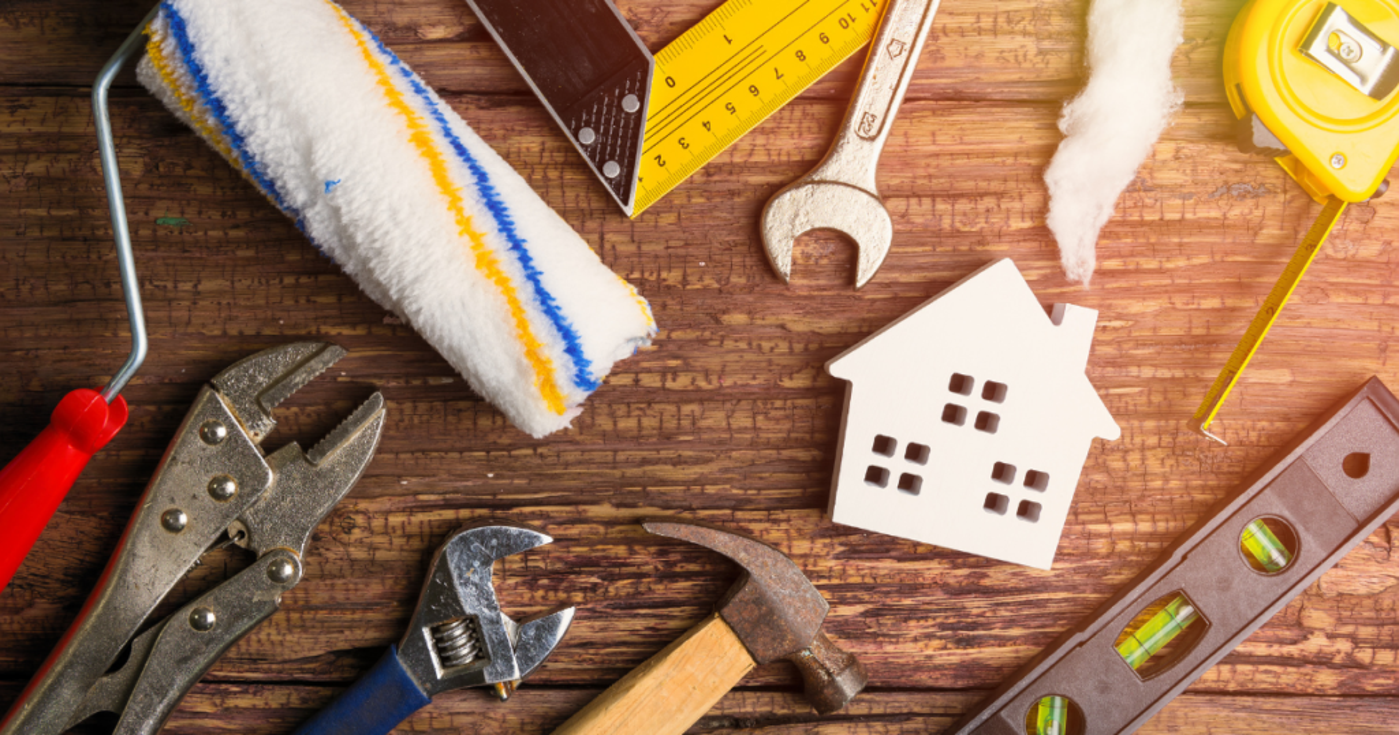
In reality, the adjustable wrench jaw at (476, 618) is 0.056 metres wide.
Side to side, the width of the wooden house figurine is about 0.103 metres.
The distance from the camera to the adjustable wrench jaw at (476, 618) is 0.323 metres.
